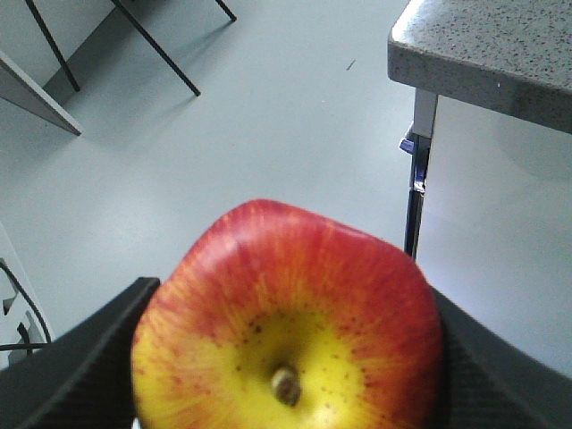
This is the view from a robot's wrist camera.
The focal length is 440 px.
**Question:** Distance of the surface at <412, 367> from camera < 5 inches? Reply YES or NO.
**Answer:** YES

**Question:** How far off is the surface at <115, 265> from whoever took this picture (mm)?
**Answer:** about 1283 millimetres

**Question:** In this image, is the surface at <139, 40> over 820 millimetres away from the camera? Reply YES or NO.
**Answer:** YES

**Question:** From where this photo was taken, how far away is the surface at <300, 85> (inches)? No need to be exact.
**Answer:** about 56 inches

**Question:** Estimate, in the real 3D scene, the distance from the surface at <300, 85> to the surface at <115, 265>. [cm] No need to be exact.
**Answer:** about 79 centimetres

